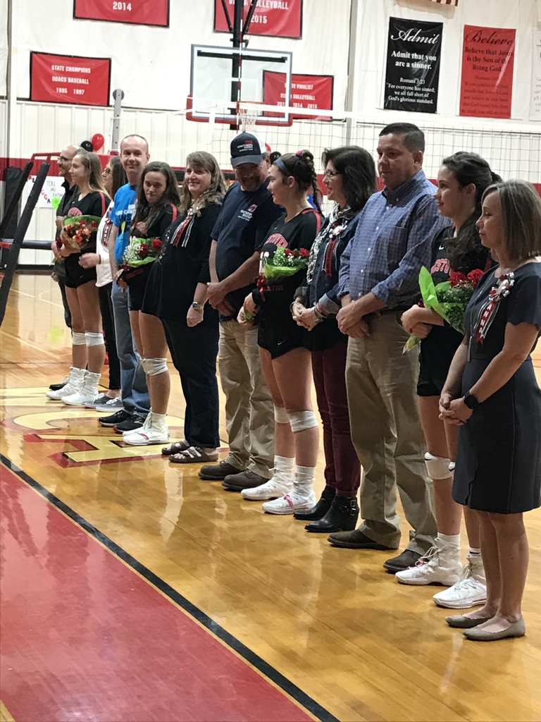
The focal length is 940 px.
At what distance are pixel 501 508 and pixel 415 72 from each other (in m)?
16.0

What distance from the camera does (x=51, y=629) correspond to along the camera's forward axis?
2.98m

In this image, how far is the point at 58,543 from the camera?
3.79m

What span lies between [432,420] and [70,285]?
398 cm

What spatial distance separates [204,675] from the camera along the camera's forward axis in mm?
2686

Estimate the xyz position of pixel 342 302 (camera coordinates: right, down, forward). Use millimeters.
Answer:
(294, -240, 3832)

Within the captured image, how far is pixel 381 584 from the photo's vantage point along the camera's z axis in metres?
3.52

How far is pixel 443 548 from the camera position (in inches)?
138

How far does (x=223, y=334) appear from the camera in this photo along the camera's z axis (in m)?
4.97

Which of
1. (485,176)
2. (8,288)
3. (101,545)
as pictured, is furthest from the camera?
(8,288)

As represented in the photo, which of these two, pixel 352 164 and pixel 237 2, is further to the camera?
pixel 237 2

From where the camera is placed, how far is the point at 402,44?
17531 mm

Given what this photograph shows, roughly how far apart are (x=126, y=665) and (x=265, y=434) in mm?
2158

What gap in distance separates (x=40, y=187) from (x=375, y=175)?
3.03 metres

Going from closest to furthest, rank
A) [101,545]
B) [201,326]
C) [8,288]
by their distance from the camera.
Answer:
[101,545] → [201,326] → [8,288]

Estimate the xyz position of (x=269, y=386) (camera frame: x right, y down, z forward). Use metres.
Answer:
(-0.01, 0.12, 4.51)

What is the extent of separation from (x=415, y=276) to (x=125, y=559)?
5.12 ft

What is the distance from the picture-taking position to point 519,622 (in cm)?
305

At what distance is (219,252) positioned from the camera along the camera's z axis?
4.74m

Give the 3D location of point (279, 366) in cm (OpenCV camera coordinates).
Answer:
(4, 2, 429)

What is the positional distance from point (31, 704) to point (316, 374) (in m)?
2.11

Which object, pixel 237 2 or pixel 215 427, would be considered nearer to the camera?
pixel 215 427

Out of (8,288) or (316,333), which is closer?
(316,333)
